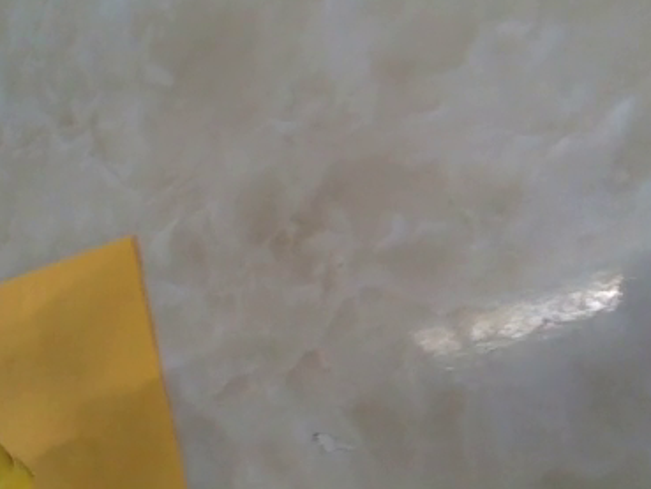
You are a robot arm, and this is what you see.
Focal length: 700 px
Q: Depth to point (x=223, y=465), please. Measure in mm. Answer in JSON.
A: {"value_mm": 261}
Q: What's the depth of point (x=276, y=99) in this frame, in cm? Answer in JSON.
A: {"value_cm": 22.8}
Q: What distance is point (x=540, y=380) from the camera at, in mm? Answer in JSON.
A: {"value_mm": 174}
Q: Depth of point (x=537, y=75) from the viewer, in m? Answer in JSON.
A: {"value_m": 0.170}
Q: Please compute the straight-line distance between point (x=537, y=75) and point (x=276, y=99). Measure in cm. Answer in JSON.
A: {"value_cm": 8.9}
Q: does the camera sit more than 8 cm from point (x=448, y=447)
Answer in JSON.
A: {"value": true}
